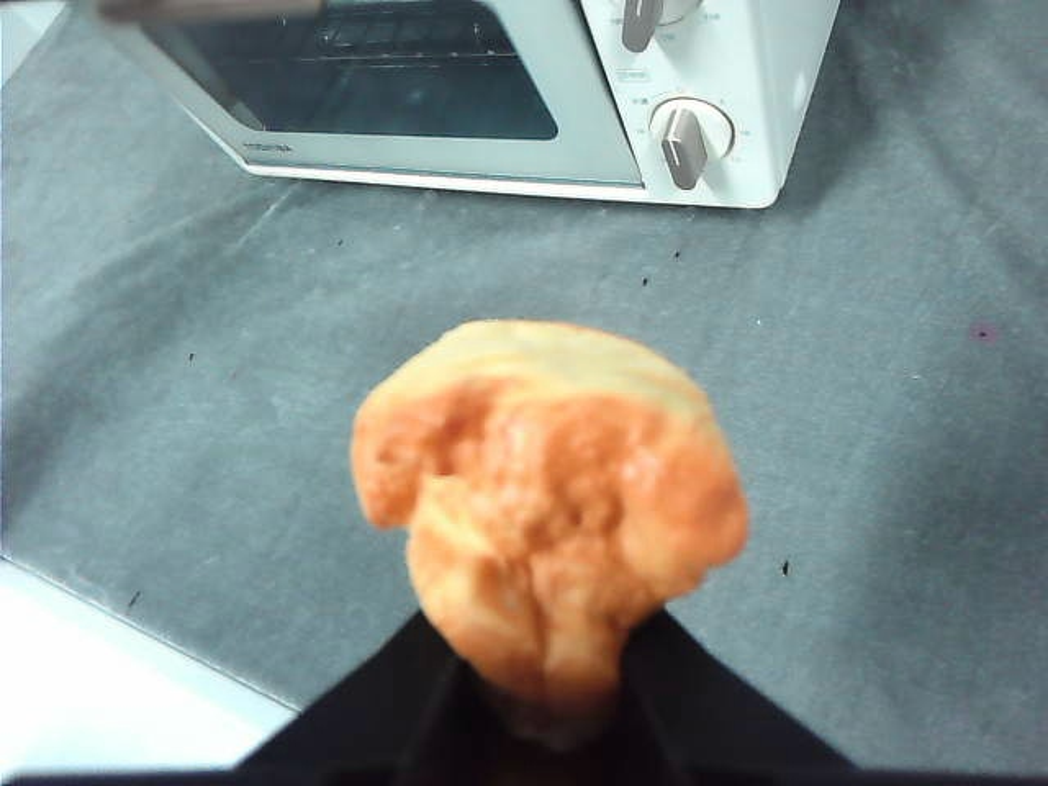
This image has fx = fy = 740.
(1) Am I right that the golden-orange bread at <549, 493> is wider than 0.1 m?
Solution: no
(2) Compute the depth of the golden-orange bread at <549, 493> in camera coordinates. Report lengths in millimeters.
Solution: 81
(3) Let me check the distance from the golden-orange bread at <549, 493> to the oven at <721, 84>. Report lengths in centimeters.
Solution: 26.1
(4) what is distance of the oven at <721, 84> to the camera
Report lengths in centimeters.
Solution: 29.4
